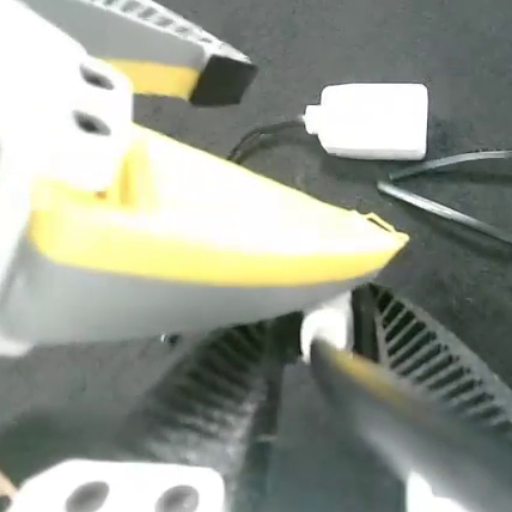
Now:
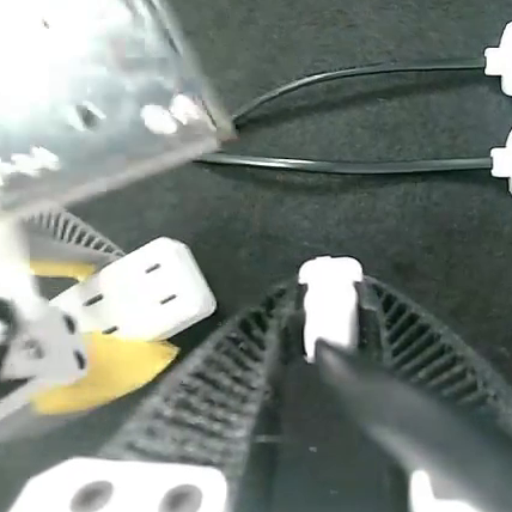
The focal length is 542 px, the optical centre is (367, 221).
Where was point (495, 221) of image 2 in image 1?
out of view
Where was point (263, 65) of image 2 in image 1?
[463, 127]
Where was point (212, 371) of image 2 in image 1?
on the gripper
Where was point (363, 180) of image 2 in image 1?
out of view
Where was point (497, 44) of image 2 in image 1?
out of view
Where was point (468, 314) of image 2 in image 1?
out of view
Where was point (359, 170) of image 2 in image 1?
out of view
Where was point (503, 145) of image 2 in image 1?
out of view
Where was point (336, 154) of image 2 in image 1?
out of view
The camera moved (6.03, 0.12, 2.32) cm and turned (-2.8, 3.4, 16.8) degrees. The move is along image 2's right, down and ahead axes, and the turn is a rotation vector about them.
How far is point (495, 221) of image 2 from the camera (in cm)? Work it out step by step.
Match in image 1: out of view, so can't triangulate
Estimated depth ≈ 21.5 cm
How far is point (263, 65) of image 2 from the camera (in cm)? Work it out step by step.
Match in image 1: (463, 127)
Lens distortion: small
Corrected for the turn = (463, 127) rotated by (2.8, -3.4, -16.8) degrees = (396, 81)
Shift in x = 396 − 263 = 133 px
Pixels from centre = 396 − 367 = 29 px
Depth = (focal length × move right − pixels from centre × move ahead) ÷ shift = (542 × 6.03 − 29 × 2.32) ÷ 133 = (3268.26 − 67.28) ÷ 133 = 3200.98 ÷ 133 = 24.1 cm
